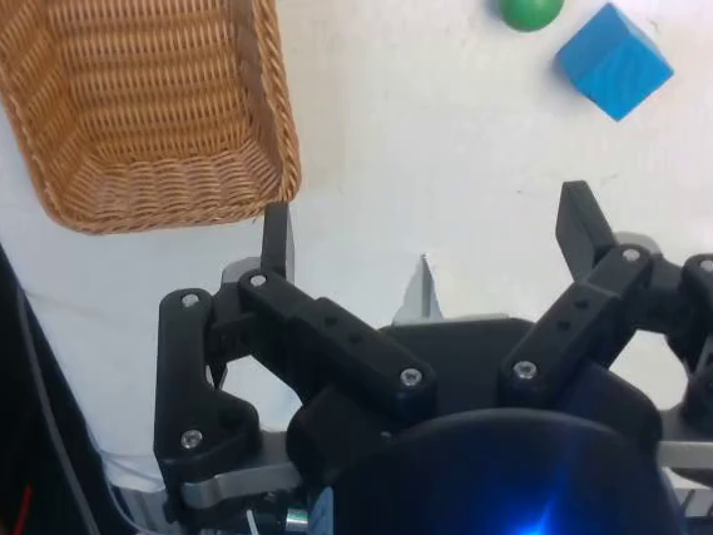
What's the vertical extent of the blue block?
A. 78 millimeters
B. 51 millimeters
B
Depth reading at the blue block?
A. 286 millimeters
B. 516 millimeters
B
